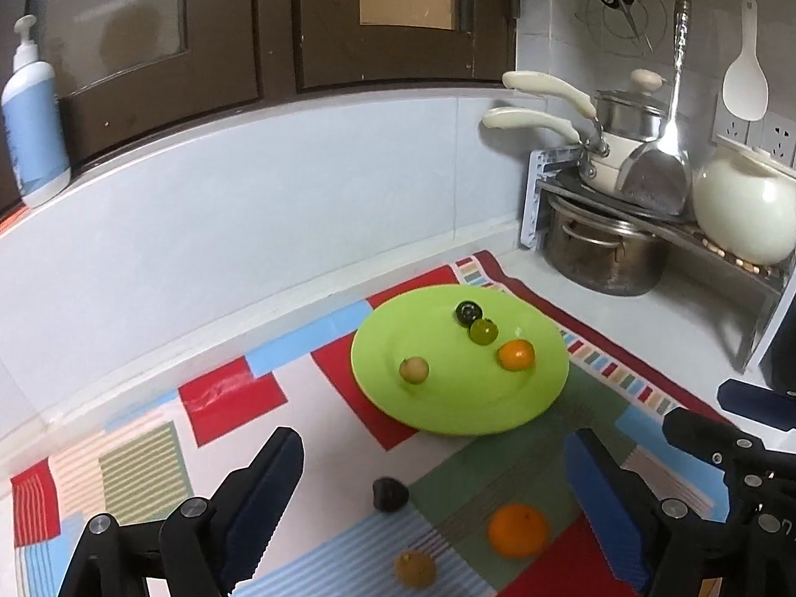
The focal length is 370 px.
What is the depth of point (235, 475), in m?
0.079
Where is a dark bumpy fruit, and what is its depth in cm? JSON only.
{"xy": [390, 494], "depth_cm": 25.2}
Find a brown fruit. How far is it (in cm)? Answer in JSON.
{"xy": [414, 568], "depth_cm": 20.7}
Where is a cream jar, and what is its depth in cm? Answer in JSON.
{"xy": [745, 215], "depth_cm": 28.8}
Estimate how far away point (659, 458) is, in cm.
28.5
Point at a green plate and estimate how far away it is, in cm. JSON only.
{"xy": [438, 406], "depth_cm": 33.4}
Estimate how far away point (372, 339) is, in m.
0.391
